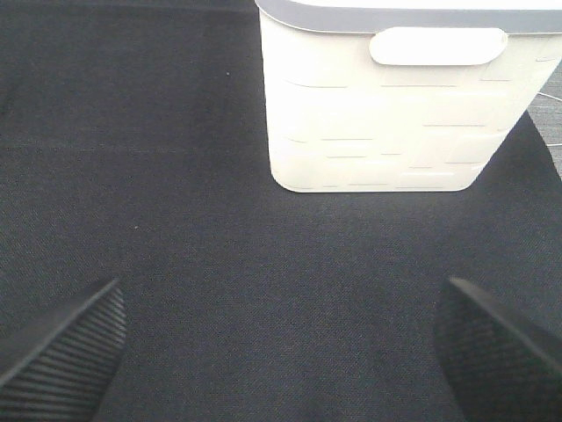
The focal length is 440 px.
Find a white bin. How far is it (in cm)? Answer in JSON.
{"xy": [378, 113], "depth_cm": 36.1}
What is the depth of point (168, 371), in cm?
34.0
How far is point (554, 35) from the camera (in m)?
0.305
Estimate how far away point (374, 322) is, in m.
0.371
